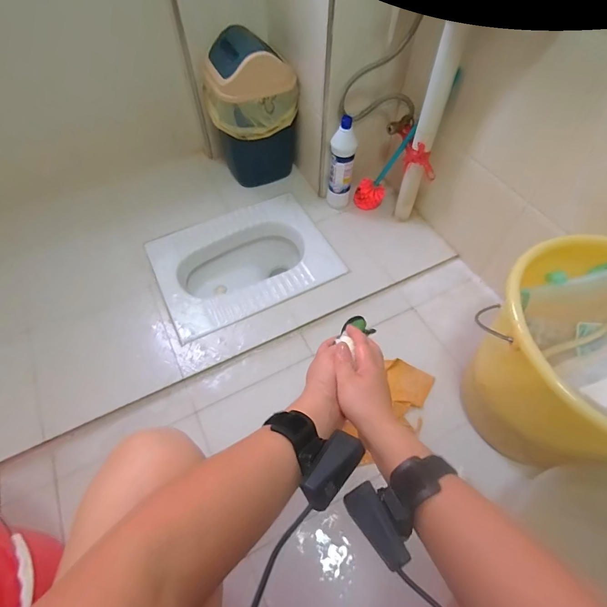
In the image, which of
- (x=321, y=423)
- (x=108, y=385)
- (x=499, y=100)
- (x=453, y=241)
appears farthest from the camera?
(x=453, y=241)

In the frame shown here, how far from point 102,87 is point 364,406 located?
85.2 centimetres

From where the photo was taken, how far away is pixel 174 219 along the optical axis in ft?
3.458

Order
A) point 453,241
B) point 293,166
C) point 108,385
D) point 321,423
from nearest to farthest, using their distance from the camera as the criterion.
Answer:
point 321,423, point 108,385, point 453,241, point 293,166

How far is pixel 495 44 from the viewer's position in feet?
2.329

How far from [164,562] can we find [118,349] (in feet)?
2.693

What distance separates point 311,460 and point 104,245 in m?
0.859

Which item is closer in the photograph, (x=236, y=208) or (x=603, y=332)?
(x=603, y=332)

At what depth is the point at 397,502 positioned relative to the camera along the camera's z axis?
12.98 inches

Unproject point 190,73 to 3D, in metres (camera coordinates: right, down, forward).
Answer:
(-0.325, -0.663, 1.043)

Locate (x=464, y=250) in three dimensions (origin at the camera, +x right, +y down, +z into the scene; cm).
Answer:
(45.9, -15.1, 102.9)

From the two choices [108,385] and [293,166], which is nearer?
[108,385]

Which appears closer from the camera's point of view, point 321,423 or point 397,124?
point 321,423

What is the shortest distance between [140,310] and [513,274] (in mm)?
872

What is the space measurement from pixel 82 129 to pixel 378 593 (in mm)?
1070

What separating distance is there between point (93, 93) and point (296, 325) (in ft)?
2.200

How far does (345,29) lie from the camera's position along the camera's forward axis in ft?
2.570

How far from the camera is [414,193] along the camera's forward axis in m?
1.054

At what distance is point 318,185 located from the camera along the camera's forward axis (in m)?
1.157

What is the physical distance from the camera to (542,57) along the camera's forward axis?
0.661m

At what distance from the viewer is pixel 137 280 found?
974 mm

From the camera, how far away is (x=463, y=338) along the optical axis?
3.000 ft

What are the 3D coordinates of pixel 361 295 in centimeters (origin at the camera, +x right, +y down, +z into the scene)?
(15.8, -2.2, 97.8)
